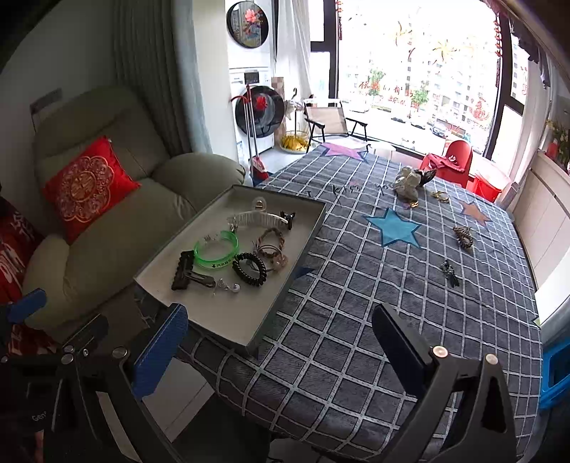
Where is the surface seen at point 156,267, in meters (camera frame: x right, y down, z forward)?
(-0.197, 0.038, 0.314)

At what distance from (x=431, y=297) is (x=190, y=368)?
2.669 feet

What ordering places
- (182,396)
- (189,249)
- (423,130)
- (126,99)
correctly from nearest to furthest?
(189,249)
(182,396)
(126,99)
(423,130)

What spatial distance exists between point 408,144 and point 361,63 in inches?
38.19

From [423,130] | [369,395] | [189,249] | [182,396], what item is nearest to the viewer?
[369,395]

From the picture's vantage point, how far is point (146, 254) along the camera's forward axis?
1.841ft

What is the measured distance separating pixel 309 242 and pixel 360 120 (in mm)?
1740

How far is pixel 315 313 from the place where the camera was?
27.3 centimetres

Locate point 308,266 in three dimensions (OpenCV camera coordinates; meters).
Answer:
(0.045, 0.035, 0.333)

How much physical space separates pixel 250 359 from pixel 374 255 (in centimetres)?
25.1

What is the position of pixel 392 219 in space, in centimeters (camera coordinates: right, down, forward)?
(23.7, -4.9, 41.1)

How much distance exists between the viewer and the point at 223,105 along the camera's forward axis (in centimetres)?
104.8

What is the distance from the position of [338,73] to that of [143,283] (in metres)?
2.419

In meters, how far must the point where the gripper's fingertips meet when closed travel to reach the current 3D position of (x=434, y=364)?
0.092

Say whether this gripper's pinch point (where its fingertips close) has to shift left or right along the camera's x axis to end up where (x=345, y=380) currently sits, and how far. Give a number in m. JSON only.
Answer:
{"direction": "right", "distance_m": 0.075}

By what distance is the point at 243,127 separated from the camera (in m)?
1.607

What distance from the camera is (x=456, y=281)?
0.286 m

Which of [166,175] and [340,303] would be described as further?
[166,175]

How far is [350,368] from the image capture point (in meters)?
0.217

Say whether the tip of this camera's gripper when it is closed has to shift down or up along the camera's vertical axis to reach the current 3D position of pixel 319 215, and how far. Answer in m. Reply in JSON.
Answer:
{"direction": "up", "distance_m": 0.084}

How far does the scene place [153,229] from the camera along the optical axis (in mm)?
571

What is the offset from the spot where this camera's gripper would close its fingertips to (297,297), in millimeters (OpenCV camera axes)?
(24, 37, 162)

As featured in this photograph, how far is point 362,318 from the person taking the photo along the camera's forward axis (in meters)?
0.264

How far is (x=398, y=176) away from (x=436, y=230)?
0.629 feet

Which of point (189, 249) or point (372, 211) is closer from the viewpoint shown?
point (189, 249)

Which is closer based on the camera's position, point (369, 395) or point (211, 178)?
point (369, 395)

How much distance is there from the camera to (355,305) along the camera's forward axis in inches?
11.03
